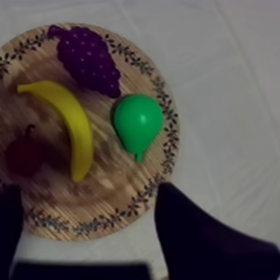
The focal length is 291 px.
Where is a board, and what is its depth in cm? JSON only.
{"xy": [2, 82], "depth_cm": 36.7}
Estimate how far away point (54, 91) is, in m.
0.362
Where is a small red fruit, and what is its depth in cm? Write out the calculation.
Pixel: (24, 155)
Endpoints: (10, 171), (39, 142)
Apparent size = sqrt((39 - 10)^2 + (171 - 142)^2) = 41 px
Real size: about 5.1 cm
Depth = focal length * real size / apparent size = 291 * 5.1 / 41 = 36.2 cm
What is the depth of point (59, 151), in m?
0.386
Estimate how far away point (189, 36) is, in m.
0.454
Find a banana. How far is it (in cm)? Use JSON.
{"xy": [78, 130], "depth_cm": 35.9}
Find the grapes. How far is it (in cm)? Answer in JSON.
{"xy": [88, 56], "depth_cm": 35.2}
